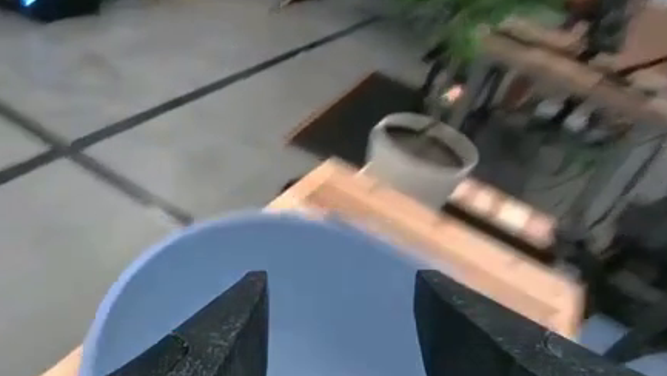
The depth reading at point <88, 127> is 2.27 m.
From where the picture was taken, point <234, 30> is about 3.96 m away.
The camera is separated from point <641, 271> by 0.46 m.
